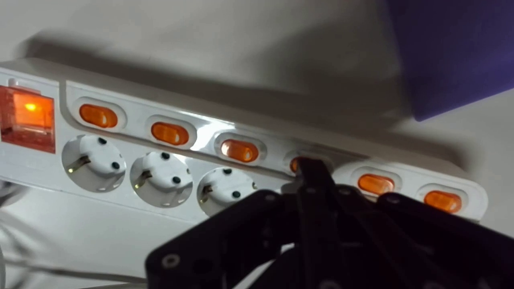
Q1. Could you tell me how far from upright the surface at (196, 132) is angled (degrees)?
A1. approximately 88°

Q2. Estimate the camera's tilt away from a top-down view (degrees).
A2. approximately 22°

